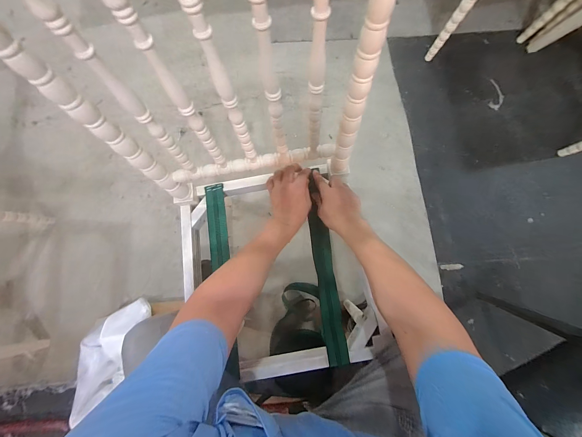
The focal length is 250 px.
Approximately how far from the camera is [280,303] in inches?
38.91

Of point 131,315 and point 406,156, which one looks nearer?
point 131,315

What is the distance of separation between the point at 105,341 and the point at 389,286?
979 millimetres

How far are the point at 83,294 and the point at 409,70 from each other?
5.702 ft

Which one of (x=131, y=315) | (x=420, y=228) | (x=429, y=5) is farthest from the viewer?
(x=429, y=5)

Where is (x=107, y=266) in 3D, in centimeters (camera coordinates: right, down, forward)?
(-75.8, 19.7, 102.8)

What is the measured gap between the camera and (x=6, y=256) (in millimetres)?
1034

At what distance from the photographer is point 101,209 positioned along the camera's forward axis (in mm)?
1059

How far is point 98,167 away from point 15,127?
0.382 metres

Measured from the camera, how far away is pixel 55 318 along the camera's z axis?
0.995 meters

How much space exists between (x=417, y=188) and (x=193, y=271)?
2.907 feet

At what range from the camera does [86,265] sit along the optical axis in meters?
1.023

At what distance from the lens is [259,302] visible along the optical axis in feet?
3.209

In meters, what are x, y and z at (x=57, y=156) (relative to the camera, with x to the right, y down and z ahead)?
(-1.031, -0.274, 1.097)

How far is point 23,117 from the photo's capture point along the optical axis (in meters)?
1.078

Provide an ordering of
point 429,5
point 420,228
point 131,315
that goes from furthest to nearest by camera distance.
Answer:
point 429,5
point 420,228
point 131,315

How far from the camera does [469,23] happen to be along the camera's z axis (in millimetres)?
1125

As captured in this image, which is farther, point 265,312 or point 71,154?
point 71,154

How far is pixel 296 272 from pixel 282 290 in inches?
3.60

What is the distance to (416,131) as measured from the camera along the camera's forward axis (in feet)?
3.893

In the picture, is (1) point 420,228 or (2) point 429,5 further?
(2) point 429,5

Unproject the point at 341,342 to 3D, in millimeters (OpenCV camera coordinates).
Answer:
(113, 281, 561)

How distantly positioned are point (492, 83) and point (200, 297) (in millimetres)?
1392
